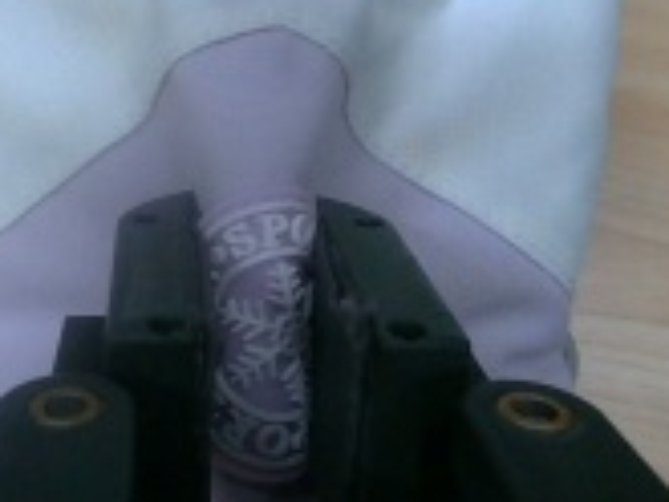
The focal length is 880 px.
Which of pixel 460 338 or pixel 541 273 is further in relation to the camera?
pixel 541 273

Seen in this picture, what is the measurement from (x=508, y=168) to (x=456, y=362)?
51 millimetres

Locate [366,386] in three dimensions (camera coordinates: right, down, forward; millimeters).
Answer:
(2, 12, 78)

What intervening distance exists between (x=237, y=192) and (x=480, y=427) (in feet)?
0.128

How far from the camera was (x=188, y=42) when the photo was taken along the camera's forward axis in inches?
4.11

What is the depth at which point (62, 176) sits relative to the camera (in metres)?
0.107

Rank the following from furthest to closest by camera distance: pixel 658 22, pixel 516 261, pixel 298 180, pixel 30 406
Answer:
pixel 658 22 → pixel 516 261 → pixel 298 180 → pixel 30 406

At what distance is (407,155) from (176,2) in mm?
36

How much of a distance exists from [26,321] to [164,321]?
0.040 metres

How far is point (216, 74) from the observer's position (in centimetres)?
10.0

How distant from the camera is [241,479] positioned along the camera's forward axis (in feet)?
0.300

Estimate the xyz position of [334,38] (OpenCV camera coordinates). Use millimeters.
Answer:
(0, -27, 112)

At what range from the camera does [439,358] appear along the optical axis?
0.253 ft

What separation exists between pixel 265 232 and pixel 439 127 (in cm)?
3.6

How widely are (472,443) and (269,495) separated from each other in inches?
1.13

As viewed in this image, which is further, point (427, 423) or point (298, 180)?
point (298, 180)

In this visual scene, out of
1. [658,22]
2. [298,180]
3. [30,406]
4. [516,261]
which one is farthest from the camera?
[658,22]

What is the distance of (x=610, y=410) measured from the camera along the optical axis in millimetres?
172

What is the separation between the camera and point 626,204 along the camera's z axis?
188 mm

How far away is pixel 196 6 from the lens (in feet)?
0.346

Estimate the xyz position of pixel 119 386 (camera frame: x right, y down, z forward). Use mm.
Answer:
(-18, 12, 74)

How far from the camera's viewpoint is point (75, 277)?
0.108m

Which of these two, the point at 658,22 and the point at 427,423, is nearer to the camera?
the point at 427,423
